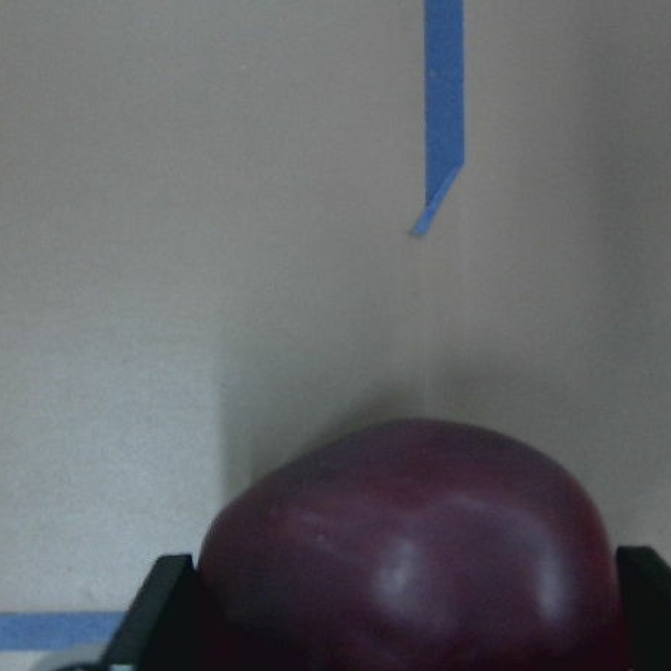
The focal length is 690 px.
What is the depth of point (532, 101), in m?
0.173
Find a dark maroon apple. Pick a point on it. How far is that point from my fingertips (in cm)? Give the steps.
Where the fingertips would meet: pixel (400, 565), depth ≈ 16.0 cm
Dark maroon apple: pixel (421, 546), depth ≈ 13.7 cm
Forward = object depth - fingertip depth = 13.7 - 16.0 = -2.3 cm
Right of the fingertips ≈ 0.3 cm
Down from the fingertips ≈ -1.2 cm
Distance = √(forward² + right² + down²) = √((-2.3)² + 0.3² + (-1.2)²) = 2.6 cm
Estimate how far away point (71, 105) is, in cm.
17.4
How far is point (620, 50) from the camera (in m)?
0.173
